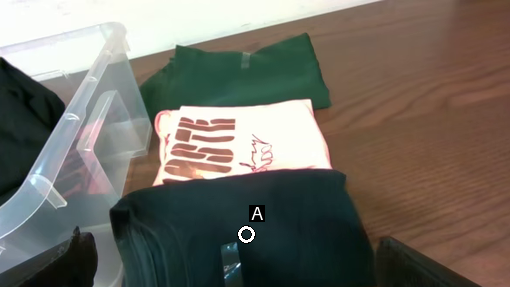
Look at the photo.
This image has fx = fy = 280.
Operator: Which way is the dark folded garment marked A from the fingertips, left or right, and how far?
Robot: Right: 0.8 cm
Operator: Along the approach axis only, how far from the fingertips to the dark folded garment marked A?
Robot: Approximately 9.4 cm
